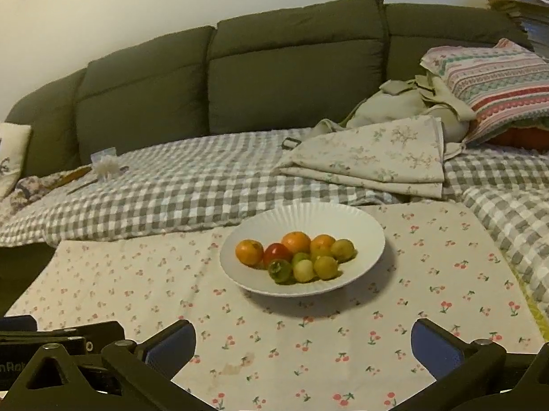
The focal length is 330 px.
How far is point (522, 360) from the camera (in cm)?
7.6
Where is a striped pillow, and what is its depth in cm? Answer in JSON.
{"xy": [508, 84], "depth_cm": 55.6}
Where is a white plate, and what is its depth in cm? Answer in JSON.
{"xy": [339, 220], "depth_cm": 48.4}
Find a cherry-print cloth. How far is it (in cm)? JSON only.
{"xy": [334, 351], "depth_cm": 31.7}
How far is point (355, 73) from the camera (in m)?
0.907
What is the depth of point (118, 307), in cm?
41.8
